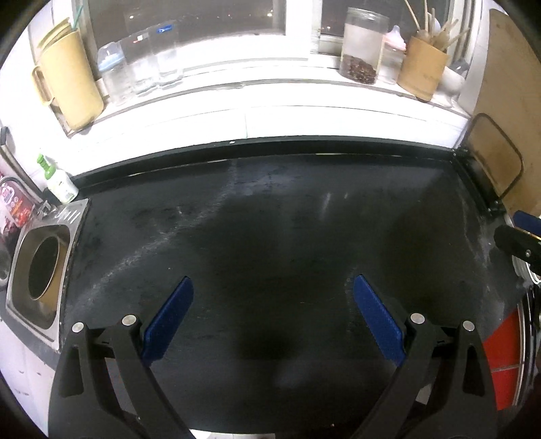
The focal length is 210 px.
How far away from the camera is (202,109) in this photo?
345mm

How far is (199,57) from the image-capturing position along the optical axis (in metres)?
0.314

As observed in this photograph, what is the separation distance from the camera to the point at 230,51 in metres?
0.315

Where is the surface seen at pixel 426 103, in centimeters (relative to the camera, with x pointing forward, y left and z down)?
(33.2, -37.1, -27.5)

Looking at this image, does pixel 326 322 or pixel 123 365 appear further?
pixel 326 322

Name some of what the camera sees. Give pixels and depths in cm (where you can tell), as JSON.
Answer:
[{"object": "bare black countertop", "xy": [271, 216], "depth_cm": 35.9}, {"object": "yellow pitcher", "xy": [71, 88]}, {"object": "soap bottle", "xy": [59, 182]}, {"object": "steel sink", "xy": [41, 270]}]

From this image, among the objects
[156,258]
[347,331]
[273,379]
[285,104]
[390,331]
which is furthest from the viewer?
[285,104]

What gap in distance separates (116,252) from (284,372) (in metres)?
0.362

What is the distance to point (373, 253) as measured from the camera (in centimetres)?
31.8

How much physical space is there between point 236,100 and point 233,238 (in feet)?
0.832

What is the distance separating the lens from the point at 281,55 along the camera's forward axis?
333mm

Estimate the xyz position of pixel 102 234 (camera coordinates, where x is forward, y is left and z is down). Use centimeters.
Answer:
(34.0, 36.3, 3.3)

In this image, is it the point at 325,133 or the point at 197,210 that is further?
the point at 325,133

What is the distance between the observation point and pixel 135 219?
0.359 meters

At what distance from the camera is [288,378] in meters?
0.221

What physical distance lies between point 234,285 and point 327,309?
0.462ft

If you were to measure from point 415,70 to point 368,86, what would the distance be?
13.6 centimetres

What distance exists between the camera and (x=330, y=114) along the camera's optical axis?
1.248ft
